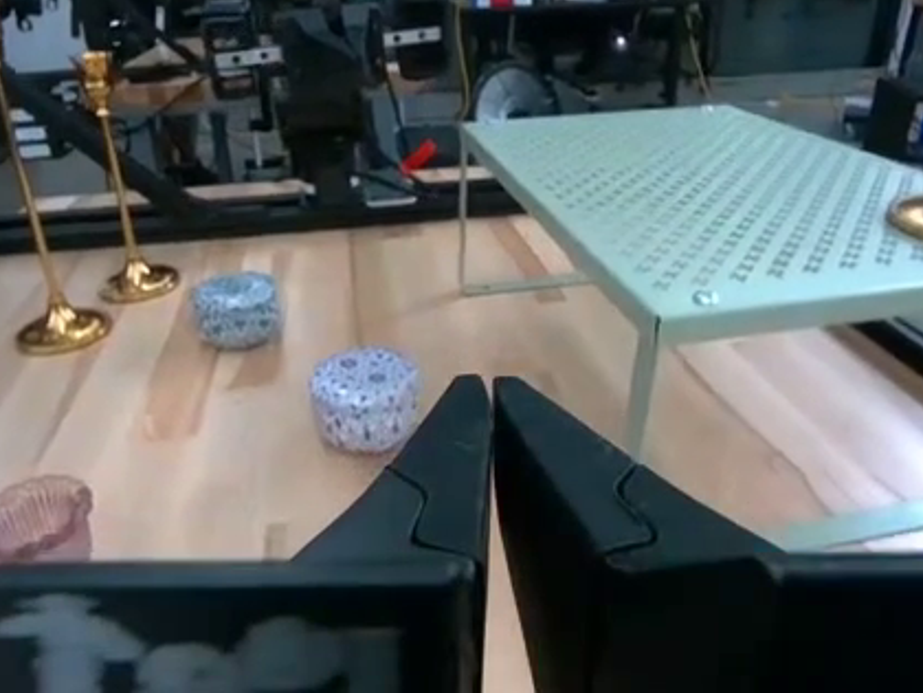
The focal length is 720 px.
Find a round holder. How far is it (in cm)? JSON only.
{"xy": [29, 526], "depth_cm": 24.0}
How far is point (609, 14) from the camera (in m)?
4.38
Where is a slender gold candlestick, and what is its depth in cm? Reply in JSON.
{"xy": [69, 328], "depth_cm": 53.4}
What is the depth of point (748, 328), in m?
0.26
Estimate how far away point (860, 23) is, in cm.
443.0
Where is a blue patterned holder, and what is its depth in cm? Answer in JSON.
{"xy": [365, 377], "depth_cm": 40.0}
